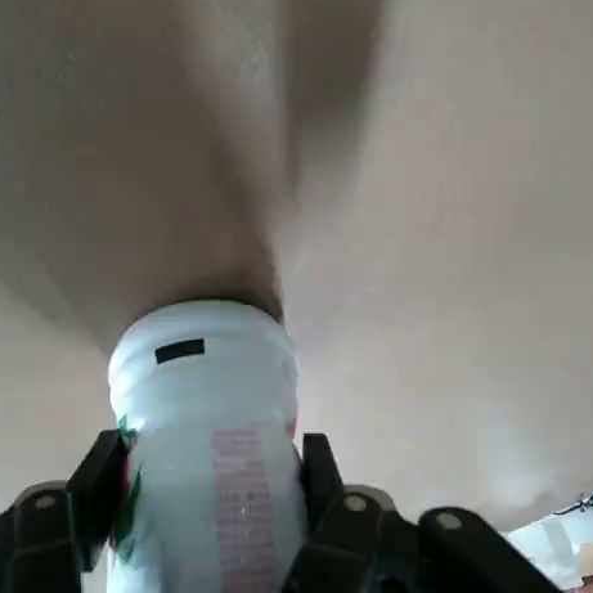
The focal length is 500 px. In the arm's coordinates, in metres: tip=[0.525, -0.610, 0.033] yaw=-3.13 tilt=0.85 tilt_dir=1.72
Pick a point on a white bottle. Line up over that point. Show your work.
White bottle: pixel (205, 371)
Where the gripper would land: (202, 345)
Offset right in the picture ≈ 0.000 m
Offset up in the picture ≈ 0.031 m, after correcting for the viewing angle (in raw pixels, the point is below the landing spot)
Picture right, in the arm's axes = (cos(yaw), sin(yaw)) = (cos(-3.13), sin(-3.13)) = (-1.000, -0.012)
Picture up, in the arm's axes = (-sin(yaw), cos(yaw)) = (0.012, -1.000)
Move = offset right × picture right + offset up × picture up = 0.000 × (-1.000, -0.012) + 0.031 × (0.012, -1.000) = (0.000, -0.031) m
New position = tip + move = (0.525, -0.610) + (0.000, -0.031) = (0.525, -0.641) m
Length of the move = √(0.000² + (-0.031)²) = 0.031 m
Lined up before moving (within 0.02 m)? 0.031 ≥ 0.02, so no
